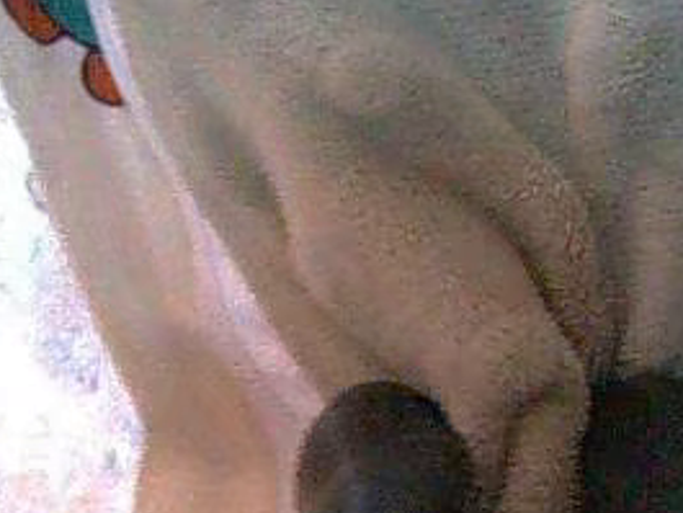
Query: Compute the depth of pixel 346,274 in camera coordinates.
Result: 9 centimetres.
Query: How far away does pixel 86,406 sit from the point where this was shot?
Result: 60 centimetres.
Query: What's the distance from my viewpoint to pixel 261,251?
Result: 10 centimetres.
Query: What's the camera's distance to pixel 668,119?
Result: 9 centimetres.
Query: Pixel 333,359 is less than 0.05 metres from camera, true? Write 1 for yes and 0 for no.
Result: 0
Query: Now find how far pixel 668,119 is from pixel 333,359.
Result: 4 centimetres.
